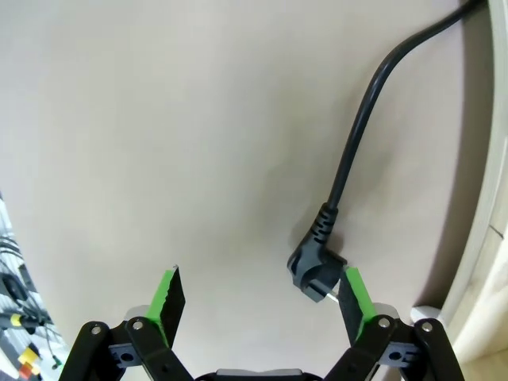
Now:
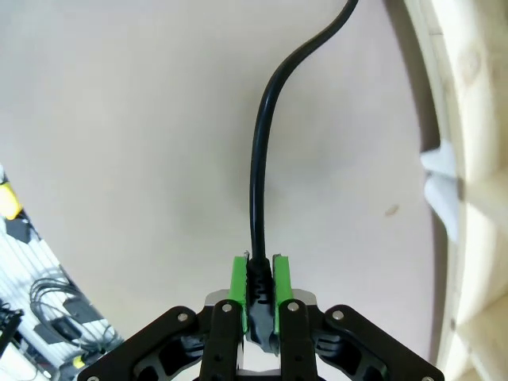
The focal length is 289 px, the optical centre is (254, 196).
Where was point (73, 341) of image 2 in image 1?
[17, 301]
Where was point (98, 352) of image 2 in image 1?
[38, 322]
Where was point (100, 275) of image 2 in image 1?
[57, 286]
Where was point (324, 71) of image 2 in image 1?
[359, 203]
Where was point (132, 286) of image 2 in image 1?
[85, 308]
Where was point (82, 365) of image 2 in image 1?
[19, 325]
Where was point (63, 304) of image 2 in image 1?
[19, 268]
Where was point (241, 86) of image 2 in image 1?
[262, 186]
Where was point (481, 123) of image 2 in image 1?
[484, 323]
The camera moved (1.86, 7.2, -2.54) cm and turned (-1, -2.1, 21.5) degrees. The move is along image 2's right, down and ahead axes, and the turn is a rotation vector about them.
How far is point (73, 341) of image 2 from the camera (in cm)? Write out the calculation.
Same point in image 1: (17, 301)
Lens distortion: too large to triangulate
Estimated depth ≈ 50.9 cm
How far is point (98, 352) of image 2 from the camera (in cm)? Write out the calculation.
Same point in image 1: (38, 322)
Lens distortion: too large to triangulate
Estimated depth ≈ 51.5 cm
